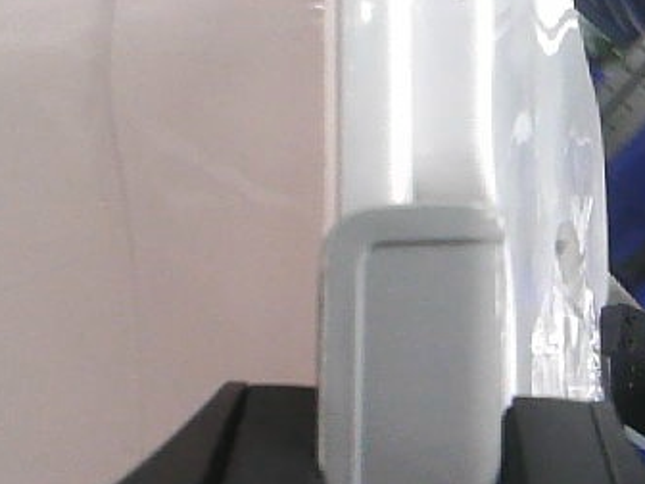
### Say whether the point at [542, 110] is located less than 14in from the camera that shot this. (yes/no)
yes

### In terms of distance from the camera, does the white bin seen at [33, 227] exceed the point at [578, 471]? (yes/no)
yes

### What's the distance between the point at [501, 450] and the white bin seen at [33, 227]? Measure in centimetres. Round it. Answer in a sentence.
In the real scene, the point at [501, 450] and the white bin seen at [33, 227] are separated by 13cm, point to point.

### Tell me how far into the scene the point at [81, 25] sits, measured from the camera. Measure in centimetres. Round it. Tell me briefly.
The depth of the point at [81, 25] is 19cm.

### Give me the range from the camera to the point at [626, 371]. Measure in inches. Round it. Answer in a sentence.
From the viewpoint of this photo, the point at [626, 371] is 17in away.

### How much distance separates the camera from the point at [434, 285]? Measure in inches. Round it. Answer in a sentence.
The z-distance from the camera to the point at [434, 285] is 4in.

